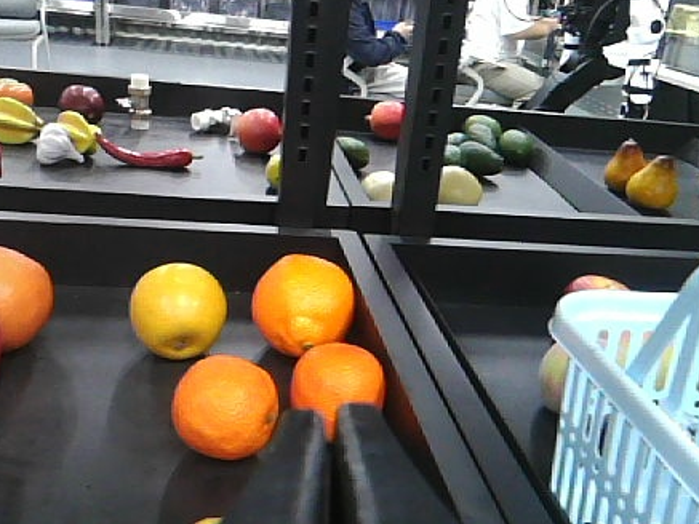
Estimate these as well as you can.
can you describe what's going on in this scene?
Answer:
a dark gripper is reaching toward some oranges and other round citrus fruit on a black display shelf. more produce, like a chili pepper, garlic and pears, sits on the shelf behind, and there's a pale plastic basket on the right. people are sitting in the background, with some equipment near them.
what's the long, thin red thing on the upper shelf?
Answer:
it's a red chili pepper.
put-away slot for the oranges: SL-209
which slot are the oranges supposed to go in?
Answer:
the oranges go in slot SL-209.
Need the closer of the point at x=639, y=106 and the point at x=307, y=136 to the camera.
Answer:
the point at x=307, y=136
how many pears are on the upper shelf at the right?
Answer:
two pears
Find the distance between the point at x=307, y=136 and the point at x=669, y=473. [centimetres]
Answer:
52.8cm
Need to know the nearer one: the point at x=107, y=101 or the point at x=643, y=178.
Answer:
the point at x=643, y=178
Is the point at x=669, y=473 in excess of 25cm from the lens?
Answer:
yes
